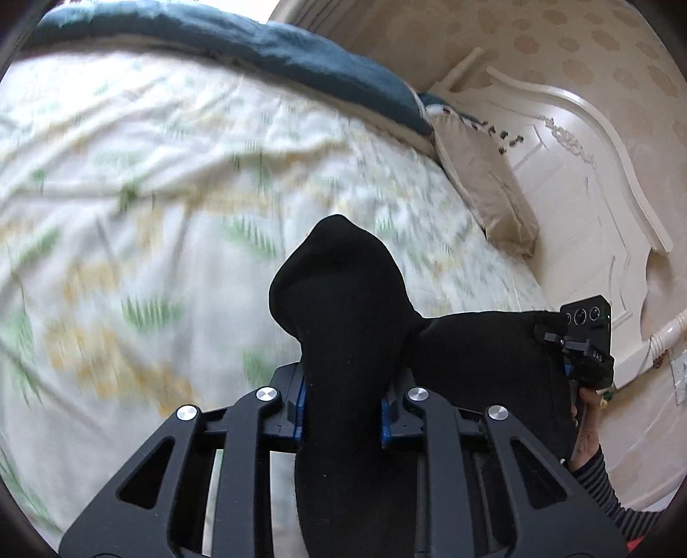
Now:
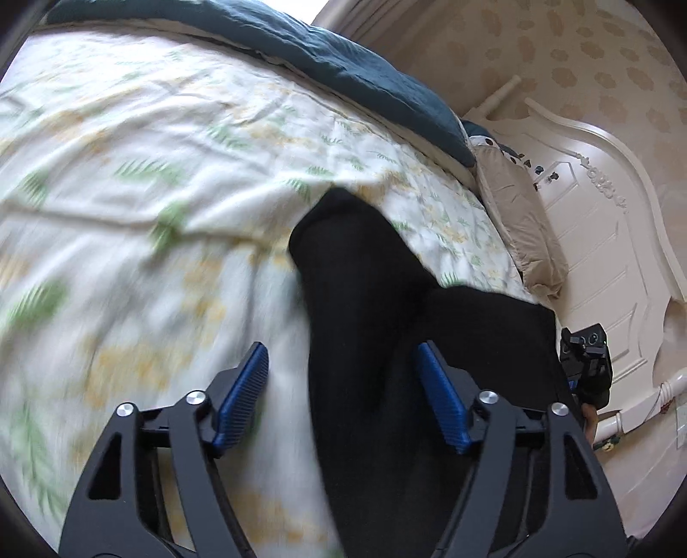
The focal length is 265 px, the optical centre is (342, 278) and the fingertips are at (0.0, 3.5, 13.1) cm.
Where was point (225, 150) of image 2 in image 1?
[174, 137]
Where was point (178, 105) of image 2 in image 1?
[139, 109]
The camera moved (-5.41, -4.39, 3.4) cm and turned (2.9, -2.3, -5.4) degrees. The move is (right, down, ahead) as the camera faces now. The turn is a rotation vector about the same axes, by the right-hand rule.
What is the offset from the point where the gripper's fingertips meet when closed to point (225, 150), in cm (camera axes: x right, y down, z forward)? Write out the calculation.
In image 1: (174, 137)
Lens distortion: too large to triangulate
Estimated depth ≈ 17.7 cm
Right of the camera ≈ -9.3 cm
Down from the camera ≈ -10.1 cm
Offset = (right, down, depth) - fingertips = (-9.3, -10.1, 17.7) - (0.0, 3.5, 13.1) = (-9.3, -13.6, 4.6) cm
Is that point where the fingertips would close? no
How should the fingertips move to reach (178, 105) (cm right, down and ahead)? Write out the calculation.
In image 1: (139, 109)
Lens distortion: too large to triangulate
Estimated depth ≈ 16.8 cm
Right of the camera ≈ -14.9 cm
Down from the camera ≈ -15.7 cm
Offset = (right, down, depth) - fingertips = (-14.9, -15.7, 16.8) - (0.0, 3.5, 13.1) = (-14.9, -19.2, 3.7) cm
Is that point where the fingertips would close? no
